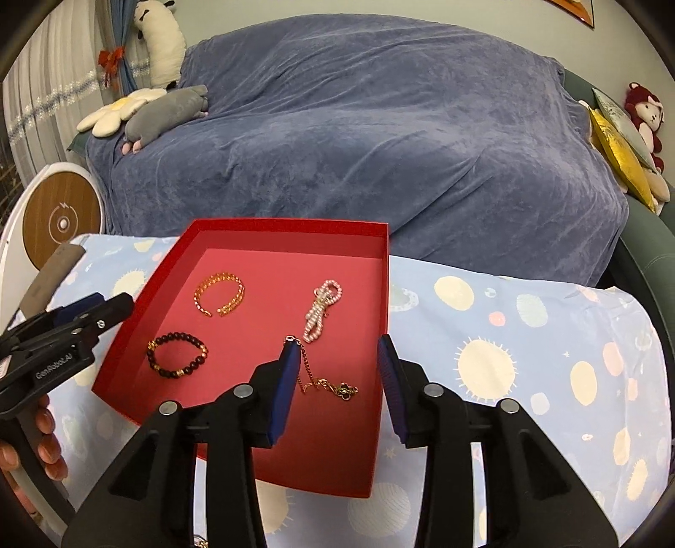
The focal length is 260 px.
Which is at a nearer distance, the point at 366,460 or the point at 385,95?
the point at 366,460

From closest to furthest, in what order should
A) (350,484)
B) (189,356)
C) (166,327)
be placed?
(350,484)
(189,356)
(166,327)

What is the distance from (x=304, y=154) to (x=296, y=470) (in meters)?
0.683

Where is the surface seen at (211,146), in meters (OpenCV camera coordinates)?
(-0.405, -0.405, 0.689)

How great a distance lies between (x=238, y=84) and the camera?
3.105 ft

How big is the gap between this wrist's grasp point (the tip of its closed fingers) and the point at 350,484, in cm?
11.5

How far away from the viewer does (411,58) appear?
0.737 m

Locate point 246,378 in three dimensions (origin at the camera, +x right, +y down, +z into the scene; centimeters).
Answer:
(-8.0, 9.2, 20.4)

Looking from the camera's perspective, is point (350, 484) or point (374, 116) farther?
point (374, 116)

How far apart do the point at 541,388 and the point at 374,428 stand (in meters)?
0.171

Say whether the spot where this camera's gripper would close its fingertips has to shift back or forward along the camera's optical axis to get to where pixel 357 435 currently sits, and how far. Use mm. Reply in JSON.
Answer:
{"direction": "forward", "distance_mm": 39}

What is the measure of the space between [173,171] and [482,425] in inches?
38.59

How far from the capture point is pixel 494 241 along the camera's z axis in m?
0.640

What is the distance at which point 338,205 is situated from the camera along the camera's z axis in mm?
692

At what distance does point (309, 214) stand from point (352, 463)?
0.654 metres

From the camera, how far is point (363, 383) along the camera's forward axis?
19.8cm

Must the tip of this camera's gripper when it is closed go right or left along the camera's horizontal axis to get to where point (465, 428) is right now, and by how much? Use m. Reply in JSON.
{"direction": "right", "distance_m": 0.035}

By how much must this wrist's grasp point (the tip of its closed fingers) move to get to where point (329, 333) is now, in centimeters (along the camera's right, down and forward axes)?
(-0.8, 1.8, 10.5)

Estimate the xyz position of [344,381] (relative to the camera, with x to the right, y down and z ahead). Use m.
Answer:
(0.006, 0.089, 0.201)

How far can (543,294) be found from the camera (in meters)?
0.253

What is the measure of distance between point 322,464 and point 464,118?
3.291 feet

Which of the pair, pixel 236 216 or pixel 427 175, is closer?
pixel 427 175

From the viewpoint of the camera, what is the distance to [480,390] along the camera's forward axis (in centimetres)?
18.8

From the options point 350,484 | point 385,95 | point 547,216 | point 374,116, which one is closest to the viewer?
point 350,484

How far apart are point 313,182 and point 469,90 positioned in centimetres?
76.4

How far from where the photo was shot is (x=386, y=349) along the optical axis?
0.106 metres

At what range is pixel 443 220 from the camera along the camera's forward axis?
655 millimetres
